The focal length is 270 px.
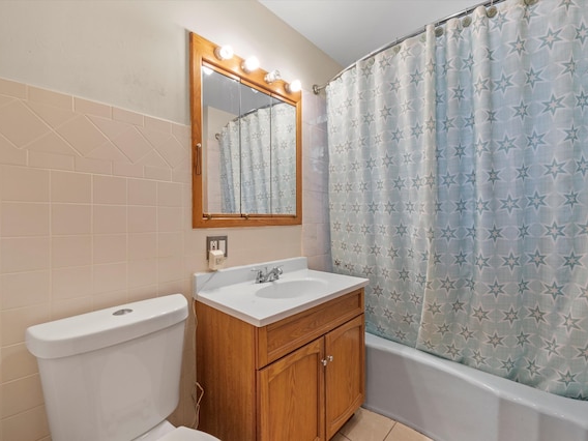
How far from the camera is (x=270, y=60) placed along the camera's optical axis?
161cm

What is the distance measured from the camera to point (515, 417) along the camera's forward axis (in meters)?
1.12

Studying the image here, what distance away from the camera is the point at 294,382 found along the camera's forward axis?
109cm

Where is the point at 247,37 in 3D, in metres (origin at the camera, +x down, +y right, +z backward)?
(-1.01, -0.25, -1.49)

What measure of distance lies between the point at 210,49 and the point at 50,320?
1.29 metres

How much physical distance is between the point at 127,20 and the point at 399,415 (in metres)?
2.28

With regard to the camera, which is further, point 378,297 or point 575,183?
point 378,297

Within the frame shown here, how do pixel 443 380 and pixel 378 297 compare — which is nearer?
pixel 443 380

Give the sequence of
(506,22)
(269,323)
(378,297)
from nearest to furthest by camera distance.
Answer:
(269,323) < (506,22) < (378,297)

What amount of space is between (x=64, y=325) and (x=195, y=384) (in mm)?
667

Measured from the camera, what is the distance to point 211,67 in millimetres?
1316

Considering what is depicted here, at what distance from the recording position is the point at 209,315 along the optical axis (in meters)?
1.18

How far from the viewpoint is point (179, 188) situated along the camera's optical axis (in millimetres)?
1212

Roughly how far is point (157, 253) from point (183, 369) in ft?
1.80

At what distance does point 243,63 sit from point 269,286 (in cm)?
119

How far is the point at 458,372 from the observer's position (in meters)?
1.30

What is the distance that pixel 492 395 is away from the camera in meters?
1.18

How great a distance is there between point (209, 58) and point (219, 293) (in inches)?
43.9

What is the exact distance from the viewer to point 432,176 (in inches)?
54.3

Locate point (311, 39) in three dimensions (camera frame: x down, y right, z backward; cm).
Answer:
(-125, 12, -186)

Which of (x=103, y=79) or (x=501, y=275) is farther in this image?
(x=501, y=275)

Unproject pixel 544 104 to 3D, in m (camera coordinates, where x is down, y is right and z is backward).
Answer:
(-0.50, 1.08, -1.13)

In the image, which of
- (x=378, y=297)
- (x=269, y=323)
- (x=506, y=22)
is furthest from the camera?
(x=378, y=297)
